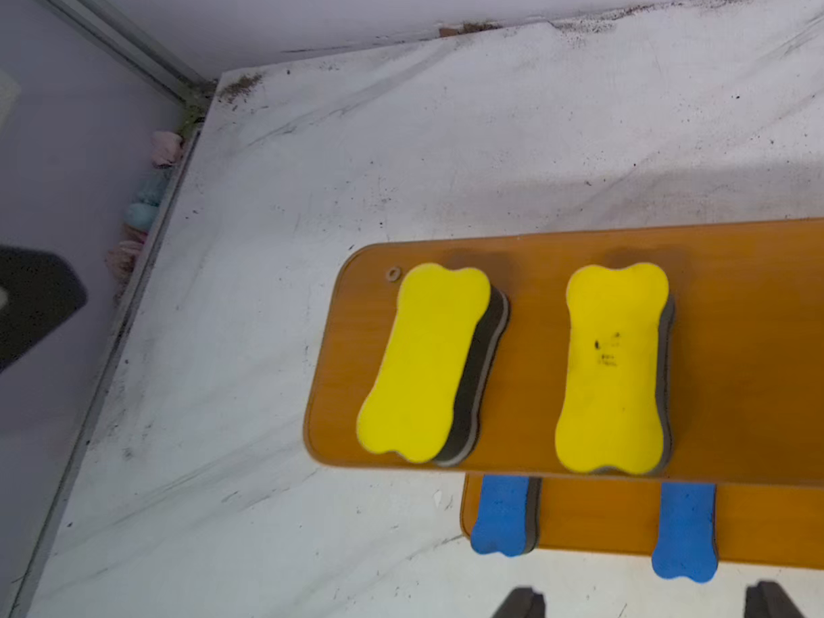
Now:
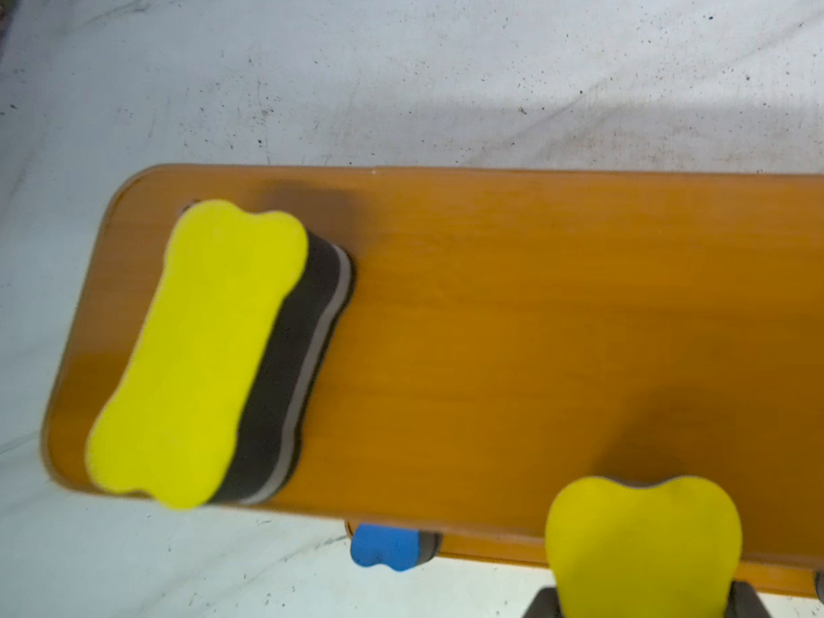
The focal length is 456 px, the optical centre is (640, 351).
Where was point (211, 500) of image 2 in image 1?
[436, 456]
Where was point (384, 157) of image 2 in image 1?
[479, 229]
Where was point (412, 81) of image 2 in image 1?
[499, 167]
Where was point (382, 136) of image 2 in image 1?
[477, 212]
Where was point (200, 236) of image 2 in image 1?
[419, 287]
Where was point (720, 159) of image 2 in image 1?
[753, 209]
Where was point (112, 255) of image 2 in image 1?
[340, 307]
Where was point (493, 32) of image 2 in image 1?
[562, 124]
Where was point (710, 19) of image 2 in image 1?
[737, 98]
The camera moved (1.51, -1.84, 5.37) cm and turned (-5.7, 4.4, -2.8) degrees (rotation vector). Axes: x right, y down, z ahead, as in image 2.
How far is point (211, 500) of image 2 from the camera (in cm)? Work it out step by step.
Match in image 1: (436, 456)
Lens distortion: small, but non-square pixels can throw off triangulation
Estimated depth ≈ 11.4 cm
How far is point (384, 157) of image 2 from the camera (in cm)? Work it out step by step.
Match in image 1: (479, 229)
Lens distortion: small, but non-square pixels can throw off triangulation
Estimated depth ≈ 31.9 cm
